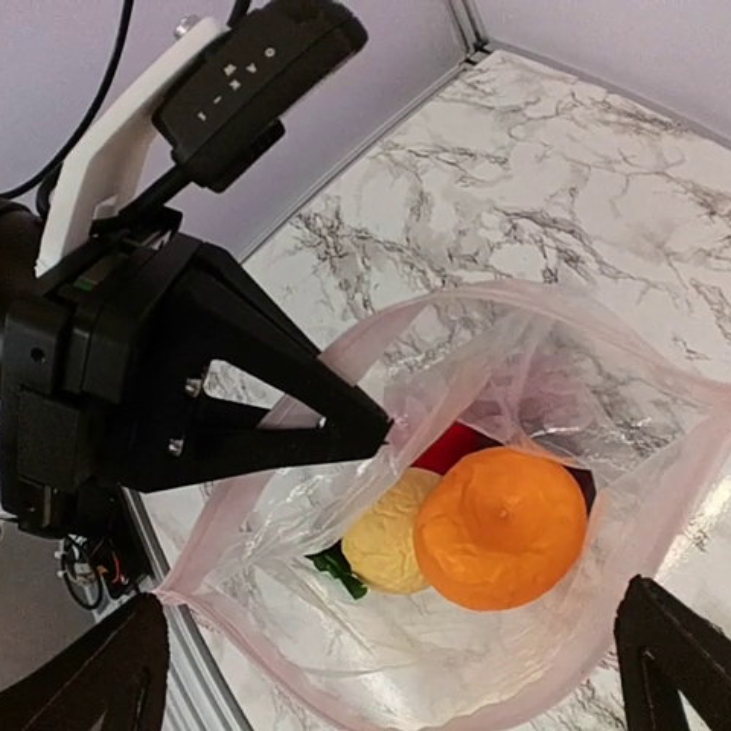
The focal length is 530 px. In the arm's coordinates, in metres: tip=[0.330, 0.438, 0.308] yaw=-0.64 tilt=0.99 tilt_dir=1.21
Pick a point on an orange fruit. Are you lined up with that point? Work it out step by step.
Orange fruit: at (503, 526)
Going straight down, the gripper lands at: (543, 609)
Offset right in the picture: about 0.002 m
Offset up in the picture: about 0.040 m
Picture right, in the arm's axes = (cos(yaw), sin(yaw)) = (cos(-0.64), sin(-0.64)) = (0.802, -0.597)
Picture up, in the arm's axes = (-sin(yaw), cos(yaw)) = (0.597, 0.802)
Move = offset right * picture right + offset up * picture up = 0.002 * (0.802, -0.597) + 0.040 * (0.597, 0.802) = (0.025, 0.031) m
Goal = tip + move = (0.330, 0.438) + (0.025, 0.031) = (0.355, 0.469) m
Distance to move = sqrt(0.025^2 + 0.031^2) = 0.040 m
Lined up (within 0.02 m)? 0.040 >= 0.02, so no
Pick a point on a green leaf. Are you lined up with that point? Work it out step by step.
Green leaf: at (335, 571)
Going straight down, the gripper lands at: (543, 609)
Offset right in the picture: about -0.100 m
Offset up in the picture: about 0.028 m
Picture right, in the arm's axes = (cos(yaw), sin(yaw)) = (cos(-0.64), sin(-0.64)) = (0.802, -0.597)
Picture up, in the arm's axes = (-sin(yaw), cos(yaw)) = (0.597, 0.802)
Move = offset right * picture right + offset up * picture up = -0.100 * (0.802, -0.597) + 0.028 * (0.597, 0.802) = (-0.063, 0.082) m
Goal = tip + move = (0.330, 0.438) + (-0.063, 0.082) = (0.267, 0.520) m
Distance to move = sqrt((-0.063)^2 + 0.082^2) = 0.103 m
Lined up (within 0.02 m)? 0.103 >= 0.02, so no
